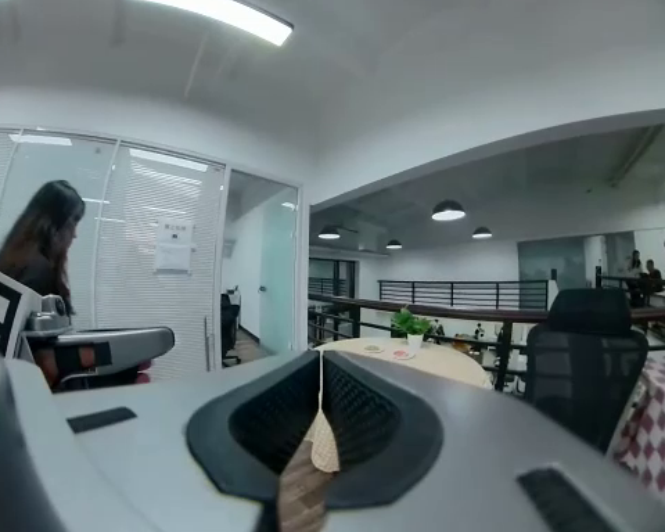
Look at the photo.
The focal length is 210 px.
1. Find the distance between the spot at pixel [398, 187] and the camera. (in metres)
4.90
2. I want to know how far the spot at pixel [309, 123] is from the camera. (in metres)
2.61
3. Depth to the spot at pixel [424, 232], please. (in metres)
7.19
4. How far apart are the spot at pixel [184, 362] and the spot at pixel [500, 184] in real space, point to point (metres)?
6.78
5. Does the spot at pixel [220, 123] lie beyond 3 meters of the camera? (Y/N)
N
